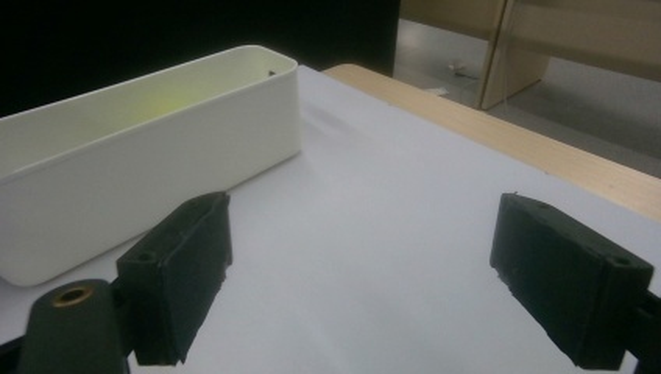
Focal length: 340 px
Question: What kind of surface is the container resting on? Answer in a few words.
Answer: A white-topped table

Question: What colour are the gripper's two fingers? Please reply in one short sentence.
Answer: The gripper's fingers are black.

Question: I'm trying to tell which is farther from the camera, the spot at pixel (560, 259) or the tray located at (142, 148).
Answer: tray located at (142, 148)

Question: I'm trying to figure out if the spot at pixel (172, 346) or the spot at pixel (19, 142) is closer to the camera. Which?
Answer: spot at pixel (172, 346)

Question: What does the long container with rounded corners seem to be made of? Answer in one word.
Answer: Plastic

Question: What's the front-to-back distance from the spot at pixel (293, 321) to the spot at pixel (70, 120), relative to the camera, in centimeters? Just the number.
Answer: 6.5

